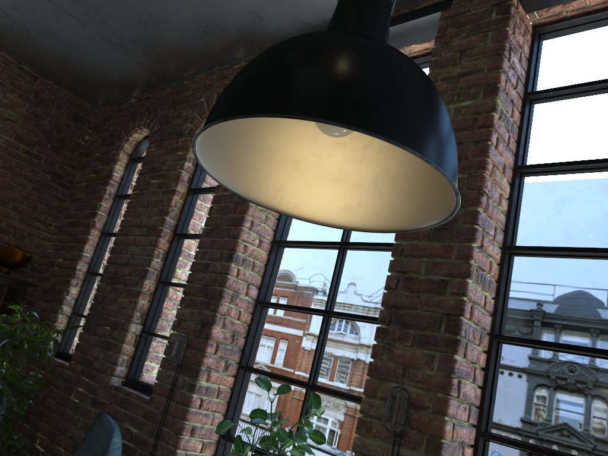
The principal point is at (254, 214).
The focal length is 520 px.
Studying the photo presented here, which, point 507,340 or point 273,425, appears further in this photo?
point 273,425

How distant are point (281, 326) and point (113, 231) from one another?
1810 millimetres

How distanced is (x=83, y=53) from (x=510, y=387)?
3.46 metres

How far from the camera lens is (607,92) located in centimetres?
201

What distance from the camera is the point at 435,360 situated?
5.79 feet

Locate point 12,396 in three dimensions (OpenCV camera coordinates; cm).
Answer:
(-137, 104, 298)

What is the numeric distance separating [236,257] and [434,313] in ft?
3.70

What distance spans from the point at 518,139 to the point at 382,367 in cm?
108

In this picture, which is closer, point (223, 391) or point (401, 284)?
point (401, 284)

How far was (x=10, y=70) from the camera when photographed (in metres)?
4.17

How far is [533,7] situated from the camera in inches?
86.3

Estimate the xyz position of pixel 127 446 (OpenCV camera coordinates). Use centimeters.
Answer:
(-64, 117, 264)

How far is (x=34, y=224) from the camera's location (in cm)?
428

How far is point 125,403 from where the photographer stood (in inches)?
110

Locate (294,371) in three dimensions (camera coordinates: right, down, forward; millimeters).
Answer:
(191, 748, 2487)

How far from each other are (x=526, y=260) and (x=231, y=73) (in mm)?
2130

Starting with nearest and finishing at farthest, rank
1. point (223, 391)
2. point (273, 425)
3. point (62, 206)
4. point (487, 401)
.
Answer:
point (487, 401) → point (273, 425) → point (223, 391) → point (62, 206)

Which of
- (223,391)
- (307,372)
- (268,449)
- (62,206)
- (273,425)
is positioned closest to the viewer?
(273,425)

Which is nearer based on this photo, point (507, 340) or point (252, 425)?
point (507, 340)

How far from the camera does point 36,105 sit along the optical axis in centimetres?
431

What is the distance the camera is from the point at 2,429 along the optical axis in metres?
2.75

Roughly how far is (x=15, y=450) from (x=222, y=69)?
2.82 m

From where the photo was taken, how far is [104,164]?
4155 millimetres
